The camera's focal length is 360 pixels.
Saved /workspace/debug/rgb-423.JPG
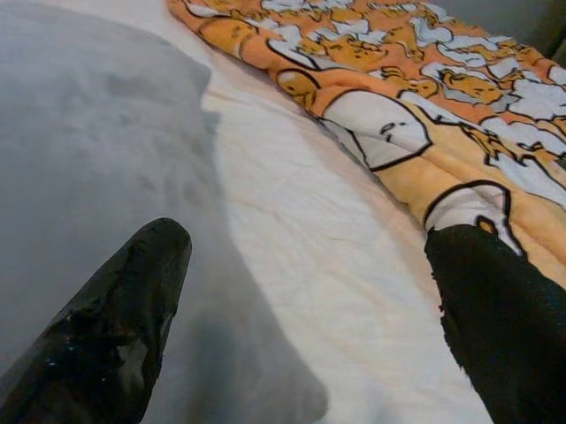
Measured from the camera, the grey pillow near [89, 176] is 158 mm away.
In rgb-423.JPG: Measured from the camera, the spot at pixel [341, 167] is 433 mm away.
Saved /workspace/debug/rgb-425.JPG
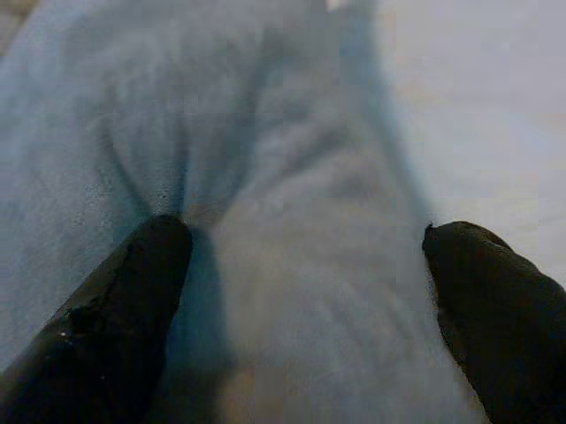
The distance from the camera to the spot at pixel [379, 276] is 101 mm.
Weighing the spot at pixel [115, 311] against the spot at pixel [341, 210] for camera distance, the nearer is the spot at pixel [115, 311].
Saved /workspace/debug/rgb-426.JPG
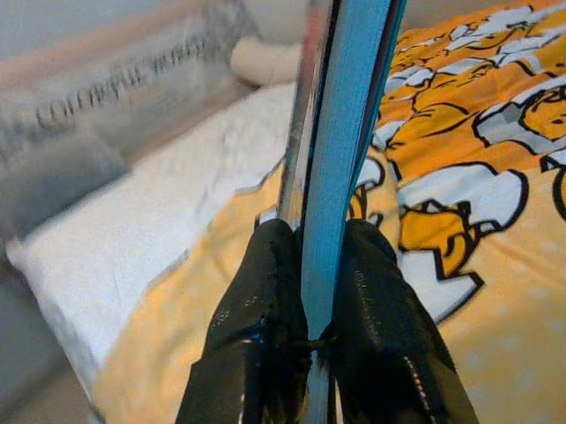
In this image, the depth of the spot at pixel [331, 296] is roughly 74 mm.
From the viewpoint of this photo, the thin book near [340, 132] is 68 mm away.
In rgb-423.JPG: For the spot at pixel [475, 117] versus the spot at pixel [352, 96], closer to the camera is the spot at pixel [352, 96].
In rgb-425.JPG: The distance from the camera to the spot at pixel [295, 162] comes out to 104 mm.
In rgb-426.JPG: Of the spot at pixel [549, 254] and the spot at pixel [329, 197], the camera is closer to the spot at pixel [329, 197].
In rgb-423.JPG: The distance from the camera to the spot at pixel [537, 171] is 439 mm.
